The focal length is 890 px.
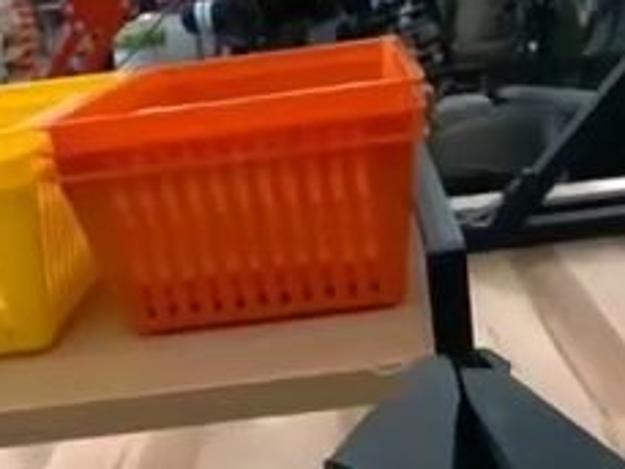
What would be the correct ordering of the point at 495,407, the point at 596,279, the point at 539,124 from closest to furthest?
1. the point at 495,407
2. the point at 596,279
3. the point at 539,124

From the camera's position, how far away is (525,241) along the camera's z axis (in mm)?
780

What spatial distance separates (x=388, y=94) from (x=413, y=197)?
0.113 feet

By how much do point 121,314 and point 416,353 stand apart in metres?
0.116

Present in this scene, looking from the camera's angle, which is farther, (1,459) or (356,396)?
(1,459)

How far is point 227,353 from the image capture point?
0.903 ft

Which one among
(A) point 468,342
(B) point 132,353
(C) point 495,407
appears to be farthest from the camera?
(B) point 132,353

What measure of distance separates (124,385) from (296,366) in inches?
2.01

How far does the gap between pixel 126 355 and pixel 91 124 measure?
73 mm

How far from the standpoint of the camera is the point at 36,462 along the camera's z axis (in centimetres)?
53.5

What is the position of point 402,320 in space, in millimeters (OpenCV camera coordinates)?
(29, 27, 280)

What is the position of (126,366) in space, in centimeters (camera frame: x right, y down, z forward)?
(-5.6, 4.1, 27.7)

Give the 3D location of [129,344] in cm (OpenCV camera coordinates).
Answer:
(-5.9, 3.6, 29.3)

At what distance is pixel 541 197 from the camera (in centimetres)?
77.8

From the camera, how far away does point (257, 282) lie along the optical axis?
0.944 feet

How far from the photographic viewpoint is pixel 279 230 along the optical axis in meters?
0.279

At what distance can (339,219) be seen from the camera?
27.7 centimetres

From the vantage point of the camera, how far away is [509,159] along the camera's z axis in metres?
0.781

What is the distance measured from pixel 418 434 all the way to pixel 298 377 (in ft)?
0.578

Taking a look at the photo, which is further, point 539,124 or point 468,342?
point 539,124

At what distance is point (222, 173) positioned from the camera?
0.270 m

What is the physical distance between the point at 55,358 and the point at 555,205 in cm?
60.7

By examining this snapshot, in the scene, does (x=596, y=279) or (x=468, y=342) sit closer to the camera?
(x=468, y=342)
